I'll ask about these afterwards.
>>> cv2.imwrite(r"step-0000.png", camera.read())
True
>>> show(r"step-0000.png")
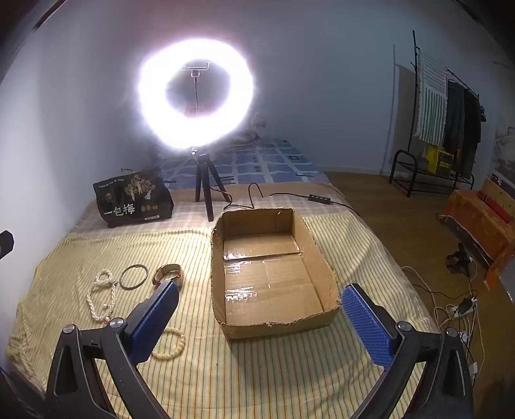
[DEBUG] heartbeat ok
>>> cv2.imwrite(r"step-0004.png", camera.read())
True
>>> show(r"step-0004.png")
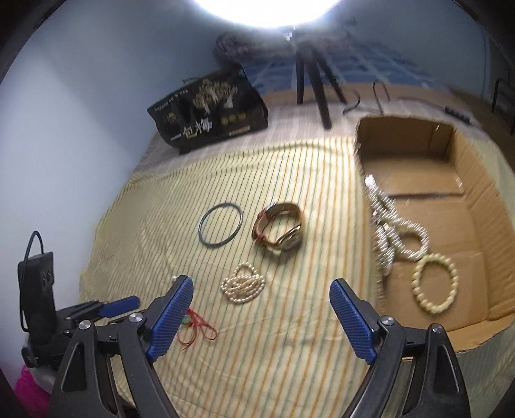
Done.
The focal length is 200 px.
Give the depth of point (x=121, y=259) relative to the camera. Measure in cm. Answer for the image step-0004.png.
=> 32.2
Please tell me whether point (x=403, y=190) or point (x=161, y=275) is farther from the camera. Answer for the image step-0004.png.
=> point (x=161, y=275)
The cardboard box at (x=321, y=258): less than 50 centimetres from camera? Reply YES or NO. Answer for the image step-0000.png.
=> YES
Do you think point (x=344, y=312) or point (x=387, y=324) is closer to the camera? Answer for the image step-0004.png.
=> point (x=387, y=324)
